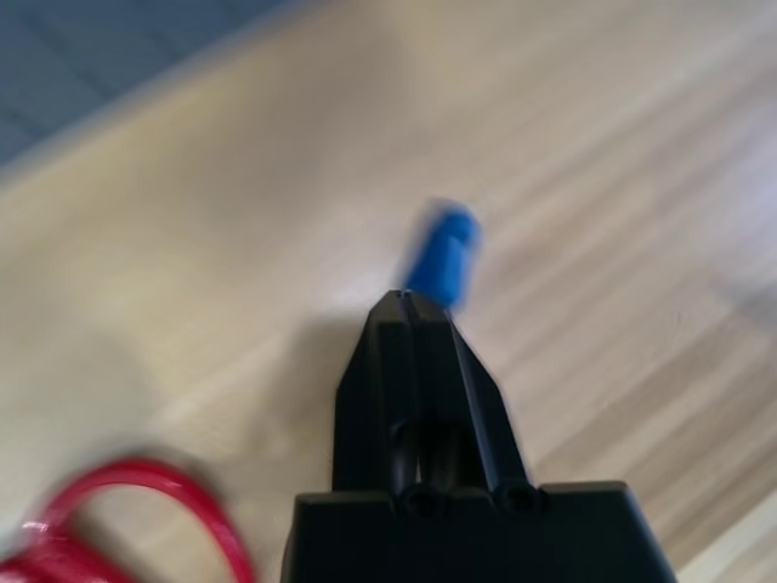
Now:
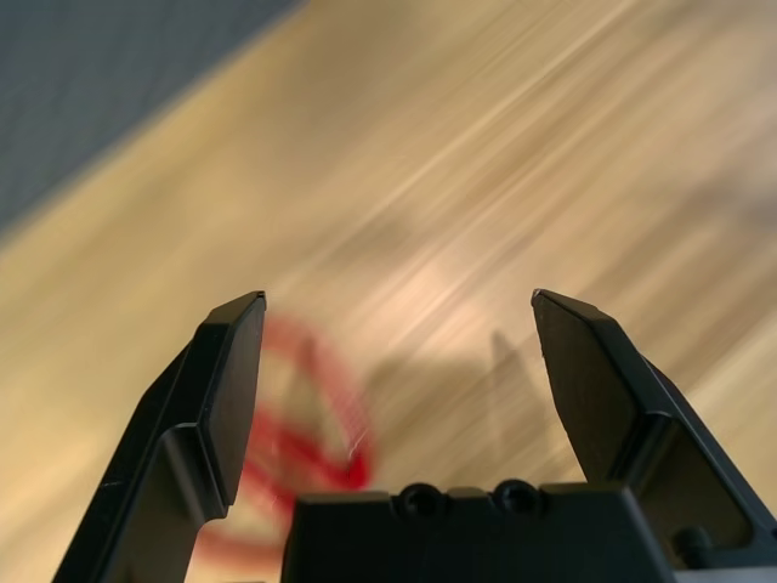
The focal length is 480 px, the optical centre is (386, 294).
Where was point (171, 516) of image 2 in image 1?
on the gripper
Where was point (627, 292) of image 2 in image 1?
[574, 462]
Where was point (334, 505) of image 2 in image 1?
on the gripper
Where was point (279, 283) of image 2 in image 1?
[153, 399]
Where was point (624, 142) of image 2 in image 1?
[595, 278]
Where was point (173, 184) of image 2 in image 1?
[22, 250]
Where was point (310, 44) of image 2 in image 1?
[223, 93]
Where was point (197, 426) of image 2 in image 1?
on the gripper
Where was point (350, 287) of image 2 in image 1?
[243, 415]
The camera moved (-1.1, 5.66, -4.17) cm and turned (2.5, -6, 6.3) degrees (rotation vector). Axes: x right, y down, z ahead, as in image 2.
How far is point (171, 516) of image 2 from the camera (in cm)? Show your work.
Match in image 1: it moves with the camera, so can't triangulate
Depth ≈ 7.6 cm
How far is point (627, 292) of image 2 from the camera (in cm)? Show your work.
Match in image 1: (574, 462)
Lens distortion: small
With the camera's turn undone = (574, 462) rotated by (-2.5, 6, -6.3) degrees = (658, 469)
Shift in y = 469 - 292 = 177 px
Pixels from centre = 469 - 294 = 175 px
Depth = (focal length * move down - pixels from centre * move ahead) / shift = (480 * 5.66 - 175 * (-4.17)) / 177 = (2716.8 - (-729.75)) / 177 = 3446.55 / 177 = 19.5 cm
